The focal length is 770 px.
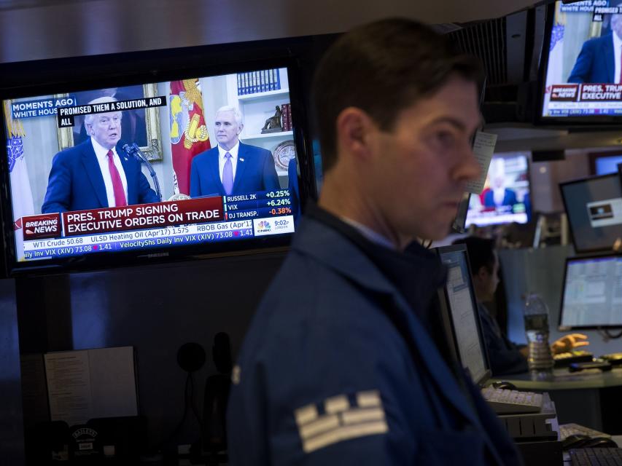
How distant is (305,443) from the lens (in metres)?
0.68

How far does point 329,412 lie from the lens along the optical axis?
0.68 meters

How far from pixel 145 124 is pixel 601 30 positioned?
7.95 ft

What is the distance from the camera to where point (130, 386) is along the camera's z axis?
99.2 inches

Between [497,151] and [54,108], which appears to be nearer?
[54,108]

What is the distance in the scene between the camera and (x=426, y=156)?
2.69 ft

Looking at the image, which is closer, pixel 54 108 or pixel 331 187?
pixel 331 187

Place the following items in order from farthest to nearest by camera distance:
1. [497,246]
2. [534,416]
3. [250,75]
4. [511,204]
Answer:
[511,204]
[497,246]
[250,75]
[534,416]

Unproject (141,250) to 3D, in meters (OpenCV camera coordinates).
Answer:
(-0.51, 0.05, 2.31)

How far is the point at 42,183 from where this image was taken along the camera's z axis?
237 cm

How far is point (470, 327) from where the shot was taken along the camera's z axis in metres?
2.35

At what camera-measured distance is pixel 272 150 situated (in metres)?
2.29

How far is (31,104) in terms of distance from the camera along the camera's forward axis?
7.81 feet

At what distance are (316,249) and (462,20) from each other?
1594 mm

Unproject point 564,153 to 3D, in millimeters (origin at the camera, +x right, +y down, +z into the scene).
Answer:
(1774, -560, 5378)

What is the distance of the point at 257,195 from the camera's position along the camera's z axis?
229cm

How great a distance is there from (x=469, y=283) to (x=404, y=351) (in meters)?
1.74

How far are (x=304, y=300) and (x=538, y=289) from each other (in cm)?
498

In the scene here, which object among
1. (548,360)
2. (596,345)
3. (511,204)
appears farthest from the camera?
(511,204)

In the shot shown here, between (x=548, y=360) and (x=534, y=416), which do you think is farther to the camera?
(x=548, y=360)

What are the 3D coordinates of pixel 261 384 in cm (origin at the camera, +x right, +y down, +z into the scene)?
(-5, 15, 74)

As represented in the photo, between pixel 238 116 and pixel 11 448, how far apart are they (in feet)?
4.16

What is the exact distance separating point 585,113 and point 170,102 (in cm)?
233
